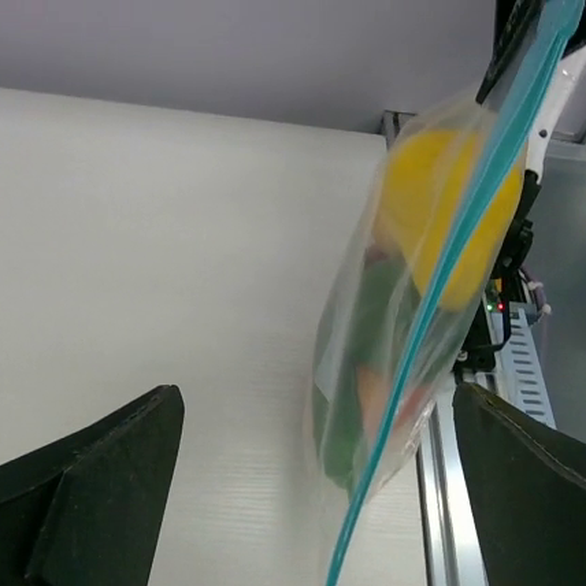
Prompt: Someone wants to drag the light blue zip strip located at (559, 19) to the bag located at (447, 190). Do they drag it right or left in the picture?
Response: left

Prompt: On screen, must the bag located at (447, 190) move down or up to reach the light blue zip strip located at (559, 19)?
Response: up

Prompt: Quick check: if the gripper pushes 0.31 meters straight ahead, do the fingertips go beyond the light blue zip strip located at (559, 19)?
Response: yes

